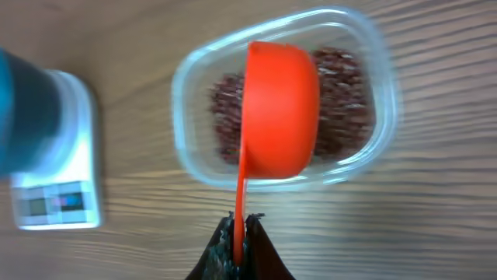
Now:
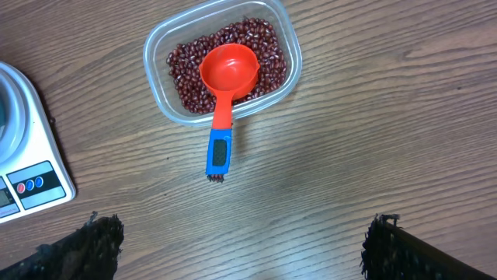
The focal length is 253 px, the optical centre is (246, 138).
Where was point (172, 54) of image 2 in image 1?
[216, 85]
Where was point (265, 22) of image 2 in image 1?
[348, 55]
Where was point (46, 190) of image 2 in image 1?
[77, 209]
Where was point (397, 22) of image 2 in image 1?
out of view
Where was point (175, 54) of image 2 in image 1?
[219, 86]
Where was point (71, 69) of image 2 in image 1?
[128, 90]
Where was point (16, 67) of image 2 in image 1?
[89, 83]
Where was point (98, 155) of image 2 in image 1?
[130, 184]
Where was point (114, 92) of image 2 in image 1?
[159, 119]
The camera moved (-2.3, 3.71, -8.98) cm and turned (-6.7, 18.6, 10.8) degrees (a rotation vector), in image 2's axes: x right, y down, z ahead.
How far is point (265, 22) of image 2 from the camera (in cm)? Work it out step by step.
In image 1: (348, 55)
Lens distortion: small
Corrected for the turn = (348, 55) rotated by (6.7, -18.6, -10.8) degrees = (244, 17)
Disparity in x = 244 - 265 = -21 px
Pixels from centre = 244 - 246 = -2 px
Depth = (focal length * move right - pixels from centre * move ahead) / disparity = (253 * (-2.3) - (-2) * (-8.98)) / (-21) = (-581.9 - 17.96) / (-21) = -599.86 / (-21) = 28.6 cm
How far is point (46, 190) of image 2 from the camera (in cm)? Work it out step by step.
In image 1: (77, 209)
Lens distortion: small
Corrected for the turn = (77, 209) rotated by (6.7, -18.6, -10.8) degrees = (-48, 244)
Disparity in x = -48 - 46 = -94 px
Pixels from centre = -48 - 246 = -294 px
Depth = (focal length * move right - pixels from centre * move ahead) / disparity = (253 * (-2.3) - (-294) * (-8.98)) / (-94) = (-581.9 - 2640.12) / (-94) = -3222.02 / (-94) = 34.3 cm
